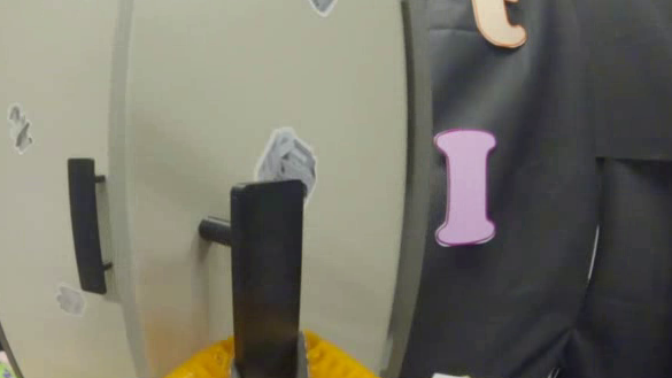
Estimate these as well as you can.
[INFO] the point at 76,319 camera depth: 33.3 cm
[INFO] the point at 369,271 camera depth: 29.6 cm
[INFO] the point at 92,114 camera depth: 30.0 cm
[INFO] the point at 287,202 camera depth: 12.9 cm
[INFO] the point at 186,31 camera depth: 13.8 cm
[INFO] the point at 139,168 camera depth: 12.9 cm
